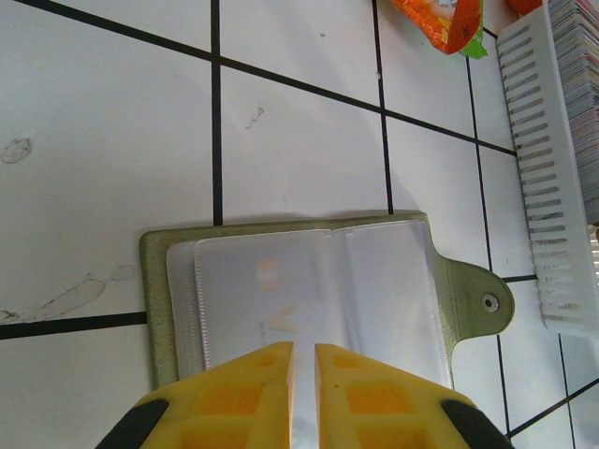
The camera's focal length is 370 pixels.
Give the lateral move that would center the gripper on the snack bag at <450, 22>. Use mm.
About 83 mm to the right.
Looking at the wrist feed, should the fingers be moved up or down to point at the snack bag at <450, 22>?
Up in the wrist-cam view.
What distance along the pointing axis separates the jaws from the snack bag at <450, 22>? Use mm.
Approximately 166 mm.
